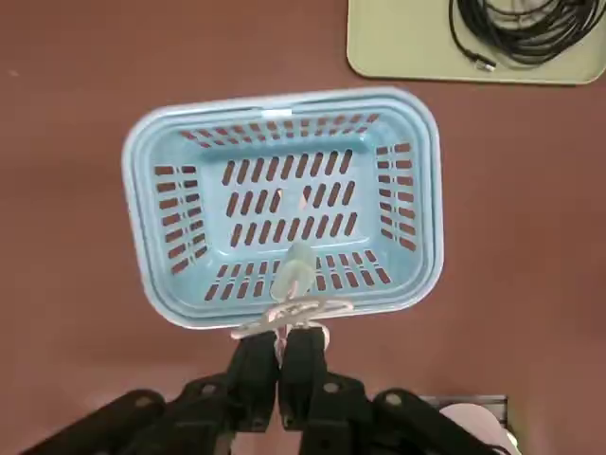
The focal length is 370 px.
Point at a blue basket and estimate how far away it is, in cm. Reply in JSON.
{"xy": [232, 180], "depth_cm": 54.7}
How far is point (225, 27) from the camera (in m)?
0.510
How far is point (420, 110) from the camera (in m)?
0.363
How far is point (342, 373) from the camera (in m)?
0.607
